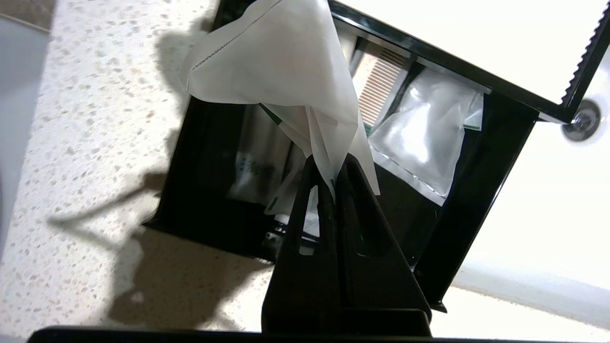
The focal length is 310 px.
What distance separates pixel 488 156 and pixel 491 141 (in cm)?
1.1

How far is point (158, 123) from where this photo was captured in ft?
0.712

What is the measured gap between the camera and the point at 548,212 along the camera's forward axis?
1.442 ft

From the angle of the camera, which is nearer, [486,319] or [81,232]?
[81,232]

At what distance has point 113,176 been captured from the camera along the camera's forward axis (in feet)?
0.720

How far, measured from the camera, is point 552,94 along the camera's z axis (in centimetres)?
18.0

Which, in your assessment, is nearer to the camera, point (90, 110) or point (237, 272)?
point (90, 110)

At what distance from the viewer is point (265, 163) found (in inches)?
8.04

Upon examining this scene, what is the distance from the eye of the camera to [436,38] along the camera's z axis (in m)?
0.164

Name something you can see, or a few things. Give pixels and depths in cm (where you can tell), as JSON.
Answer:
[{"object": "white sachet", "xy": [281, 66]}, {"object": "drawer", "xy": [481, 191], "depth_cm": 21.5}]

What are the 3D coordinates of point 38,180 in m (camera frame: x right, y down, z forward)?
(-0.185, 0.003, 0.213)

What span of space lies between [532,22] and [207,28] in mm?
197

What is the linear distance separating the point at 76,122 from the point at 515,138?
29.3 centimetres

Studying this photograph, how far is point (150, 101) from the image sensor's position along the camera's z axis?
8.41 inches

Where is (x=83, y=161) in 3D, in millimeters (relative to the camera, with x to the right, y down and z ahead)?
(-155, -10, 215)

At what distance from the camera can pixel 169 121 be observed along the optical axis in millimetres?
218

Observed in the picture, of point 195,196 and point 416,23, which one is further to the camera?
point 195,196

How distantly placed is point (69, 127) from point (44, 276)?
0.369ft
